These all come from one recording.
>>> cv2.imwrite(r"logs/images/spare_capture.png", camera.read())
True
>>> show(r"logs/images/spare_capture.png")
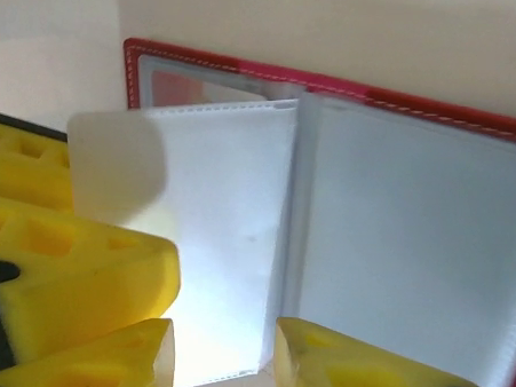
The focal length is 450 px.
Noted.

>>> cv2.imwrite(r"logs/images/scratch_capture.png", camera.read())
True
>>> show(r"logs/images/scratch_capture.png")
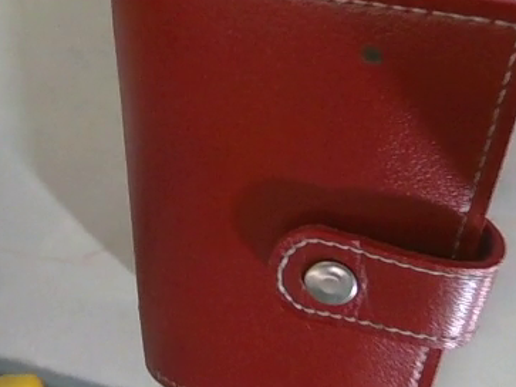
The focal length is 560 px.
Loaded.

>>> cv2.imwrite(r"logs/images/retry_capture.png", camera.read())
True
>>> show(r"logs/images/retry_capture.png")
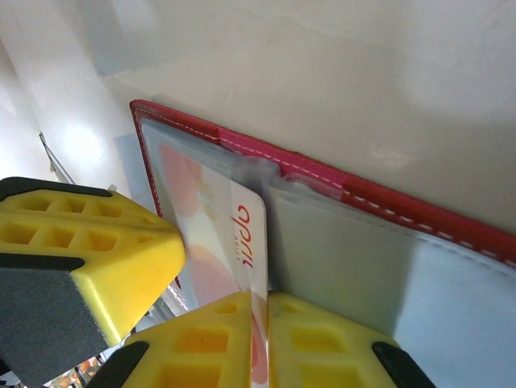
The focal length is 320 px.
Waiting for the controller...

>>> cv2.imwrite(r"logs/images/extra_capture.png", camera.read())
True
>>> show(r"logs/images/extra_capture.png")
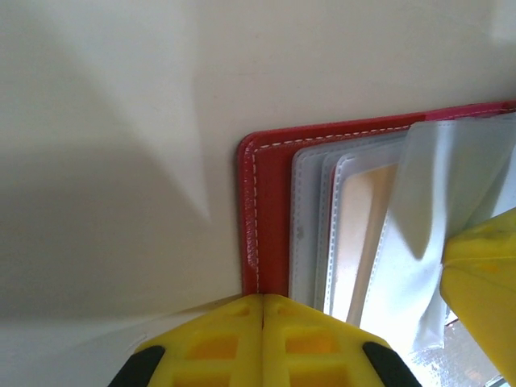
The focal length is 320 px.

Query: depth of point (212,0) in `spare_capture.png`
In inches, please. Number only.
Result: 5.3
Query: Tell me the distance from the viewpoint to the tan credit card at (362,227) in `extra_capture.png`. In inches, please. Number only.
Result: 3.8
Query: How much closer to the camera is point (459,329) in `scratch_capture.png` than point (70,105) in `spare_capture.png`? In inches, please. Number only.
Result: 5.0
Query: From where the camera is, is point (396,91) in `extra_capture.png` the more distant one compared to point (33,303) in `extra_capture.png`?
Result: yes
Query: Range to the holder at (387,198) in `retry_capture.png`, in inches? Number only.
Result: 2.2
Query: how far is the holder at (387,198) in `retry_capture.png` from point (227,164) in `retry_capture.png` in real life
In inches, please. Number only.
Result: 1.6
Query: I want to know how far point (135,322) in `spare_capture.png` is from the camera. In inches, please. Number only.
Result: 3.5
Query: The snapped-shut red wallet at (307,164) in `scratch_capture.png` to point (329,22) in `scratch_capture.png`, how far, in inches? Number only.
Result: 1.0
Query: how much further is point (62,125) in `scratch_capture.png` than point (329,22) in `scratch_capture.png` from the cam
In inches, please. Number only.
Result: 2.5
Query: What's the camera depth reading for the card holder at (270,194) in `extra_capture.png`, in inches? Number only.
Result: 3.2
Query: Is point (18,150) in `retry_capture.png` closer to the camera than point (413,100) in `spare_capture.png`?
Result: no
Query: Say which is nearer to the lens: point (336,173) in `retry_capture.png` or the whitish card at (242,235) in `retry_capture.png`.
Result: point (336,173) in `retry_capture.png`
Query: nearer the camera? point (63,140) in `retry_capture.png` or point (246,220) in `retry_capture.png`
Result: point (246,220) in `retry_capture.png`
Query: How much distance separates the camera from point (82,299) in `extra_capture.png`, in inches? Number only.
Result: 2.8
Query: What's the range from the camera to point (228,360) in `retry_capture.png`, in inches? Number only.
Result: 2.3
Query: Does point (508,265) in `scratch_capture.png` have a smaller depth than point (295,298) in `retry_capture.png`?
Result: no
